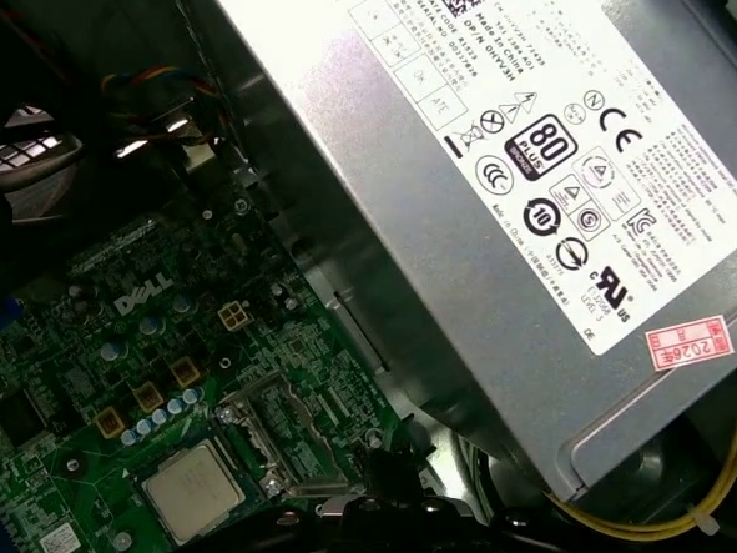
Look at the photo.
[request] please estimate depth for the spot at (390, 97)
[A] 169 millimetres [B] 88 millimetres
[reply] [B]
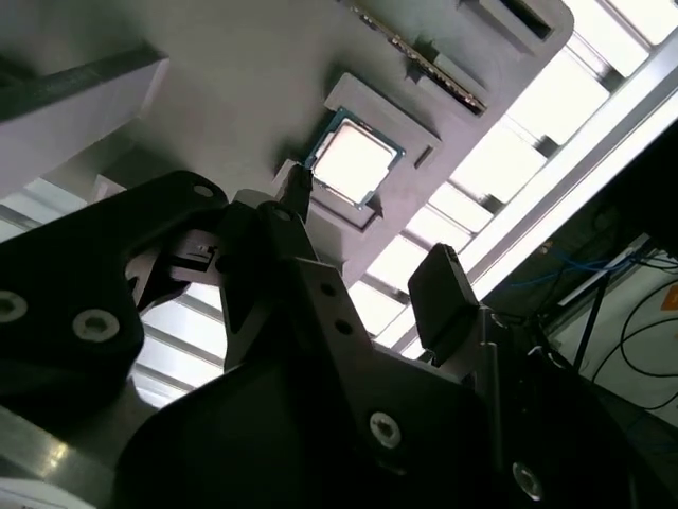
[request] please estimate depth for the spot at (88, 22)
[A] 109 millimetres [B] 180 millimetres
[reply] [B]
